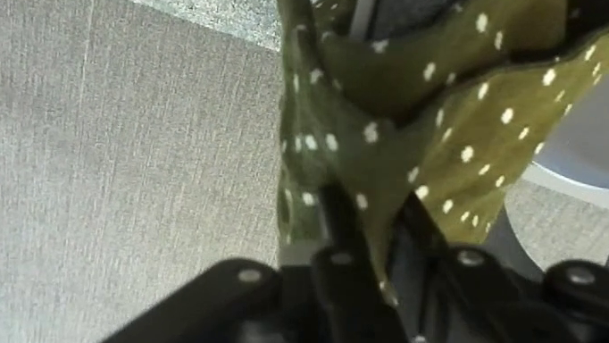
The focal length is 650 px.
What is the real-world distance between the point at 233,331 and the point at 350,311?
0.81 inches

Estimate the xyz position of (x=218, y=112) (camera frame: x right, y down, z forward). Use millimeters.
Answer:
(-214, -147, 1601)

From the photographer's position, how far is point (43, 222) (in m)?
1.956

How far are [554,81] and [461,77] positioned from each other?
34mm

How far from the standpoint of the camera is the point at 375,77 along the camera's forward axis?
0.476 ft

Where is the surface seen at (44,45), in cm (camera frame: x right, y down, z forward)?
(-65.4, -31.7, 158.6)

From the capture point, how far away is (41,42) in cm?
158.2

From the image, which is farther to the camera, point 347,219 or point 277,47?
point 277,47

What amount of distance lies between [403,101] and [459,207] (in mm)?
49

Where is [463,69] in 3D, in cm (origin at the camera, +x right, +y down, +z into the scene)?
(3.6, -2.3, 15.1)

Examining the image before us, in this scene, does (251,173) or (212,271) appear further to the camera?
(251,173)

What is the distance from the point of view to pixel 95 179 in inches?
71.35

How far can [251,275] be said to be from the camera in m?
0.120

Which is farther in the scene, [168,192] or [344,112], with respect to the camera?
[168,192]

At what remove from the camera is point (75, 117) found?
1.698 metres

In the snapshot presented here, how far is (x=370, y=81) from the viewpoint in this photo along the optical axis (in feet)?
0.479

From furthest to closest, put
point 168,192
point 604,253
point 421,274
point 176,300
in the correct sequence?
point 168,192, point 604,253, point 421,274, point 176,300

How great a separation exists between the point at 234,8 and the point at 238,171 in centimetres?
44.6

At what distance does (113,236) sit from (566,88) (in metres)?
1.879

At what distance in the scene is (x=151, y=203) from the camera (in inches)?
71.81

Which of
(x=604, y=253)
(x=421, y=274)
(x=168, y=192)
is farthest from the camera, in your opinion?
(x=168, y=192)

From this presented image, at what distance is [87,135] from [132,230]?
1.086 feet

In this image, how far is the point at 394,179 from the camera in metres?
0.150
